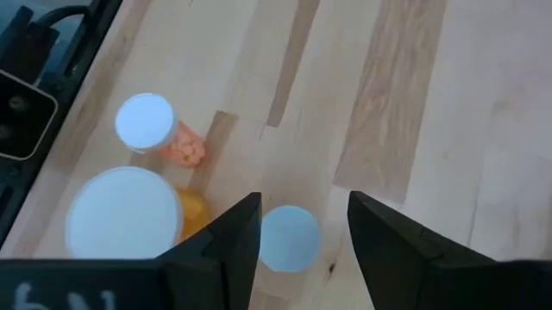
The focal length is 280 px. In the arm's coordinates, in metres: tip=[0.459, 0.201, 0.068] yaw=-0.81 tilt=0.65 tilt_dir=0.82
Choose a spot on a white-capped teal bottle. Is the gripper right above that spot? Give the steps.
White-capped teal bottle: pixel (289, 238)
Spot straight below the gripper: (307, 205)
Offset right in the picture ≈ -0.007 m
Offset up in the picture ≈ -0.013 m
Picture right, in the arm's axes = (cos(yaw), sin(yaw)) = (cos(-0.81), sin(-0.81)) = (0.689, -0.724)
Picture up, in the arm's axes = (-sin(yaw), cos(yaw)) = (0.724, 0.689)
Move = offset right · picture right + offset up · picture up = -0.007 · (0.689, -0.724) + (-0.013) · (0.724, 0.689) = (-0.014, -0.004) m
Target = tip + move = (0.459, 0.201) + (-0.014, -0.004) = (0.445, 0.197) m
Length of the move = √((-0.014)² + (-0.004)²) = 0.015 m
Lined up (within 0.02 m)? 0.015 < 0.02, so yes
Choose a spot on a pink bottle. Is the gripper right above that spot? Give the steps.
Pink bottle: pixel (156, 129)
Spot straight below the gripper: (307, 205)
Offset right in the picture ≈ -0.066 m
Offset up in the picture ≈ 0.032 m
Picture right, in the arm's axes = (cos(yaw), sin(yaw)) = (cos(-0.81), sin(-0.81)) = (0.689, -0.724)
Picture up, in the arm's axes = (-sin(yaw), cos(yaw)) = (0.724, 0.689)
Move = offset right · picture right + offset up · picture up = -0.066 · (0.689, -0.724) + 0.032 · (0.724, 0.689) = (-0.022, 0.070) m
Target = tip + move = (0.459, 0.201) + (-0.022, 0.070) = (0.437, 0.271) m
Length of the move = √((-0.022)² + 0.070²) = 0.073 m
Lined up (within 0.02 m)? 0.073 ≥ 0.02, so no
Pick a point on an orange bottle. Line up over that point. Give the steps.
Orange bottle: pixel (130, 212)
Spot straight below the gripper: (307, 205)
Offset right in the picture ≈ -0.070 m
Offset up in the picture ≈ -0.004 m
Picture right, in the arm's axes = (cos(yaw), sin(yaw)) = (cos(-0.81), sin(-0.81)) = (0.689, -0.724)
Picture up, in the arm's axes = (-sin(yaw), cos(yaw)) = (0.724, 0.689)
Move = offset right · picture right + offset up · picture up = -0.070 · (0.689, -0.724) + (-0.004) · (0.724, 0.689) = (-0.051, 0.048) m
Target = tip + move = (0.459, 0.201) + (-0.051, 0.048) = (0.408, 0.249) m
Length of the move = √((-0.051)² + 0.048²) = 0.070 m
Already lined up (within 0.02 m)? 0.070 ≥ 0.02, so no
